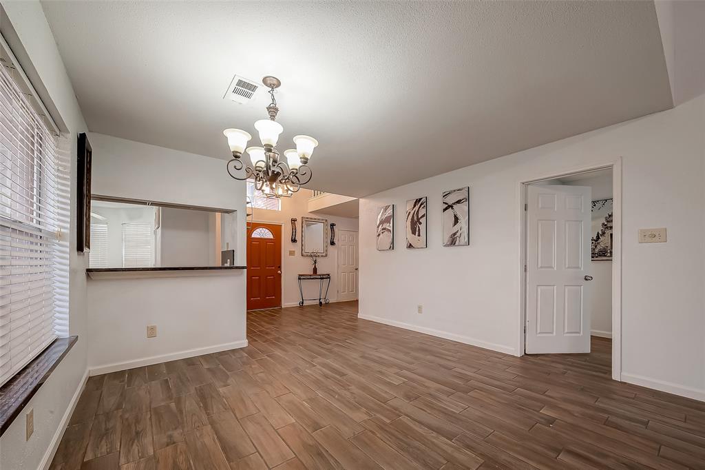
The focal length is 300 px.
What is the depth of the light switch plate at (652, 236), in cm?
257.0
